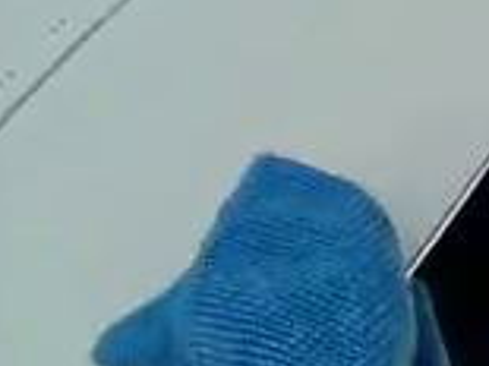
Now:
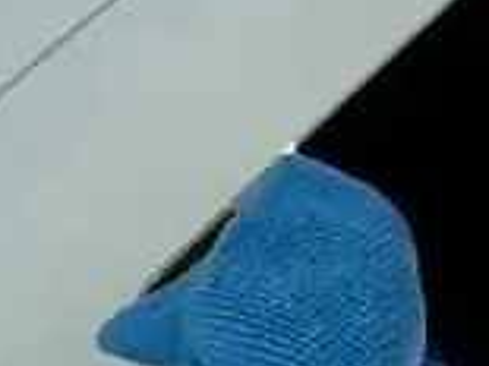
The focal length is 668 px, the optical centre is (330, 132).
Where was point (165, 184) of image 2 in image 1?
hidden
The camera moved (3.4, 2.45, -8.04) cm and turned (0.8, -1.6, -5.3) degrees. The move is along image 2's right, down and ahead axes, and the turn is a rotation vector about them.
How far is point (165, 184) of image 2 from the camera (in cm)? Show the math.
In image 1: hidden, so can't triangulate
Depth ~ 26.0 cm
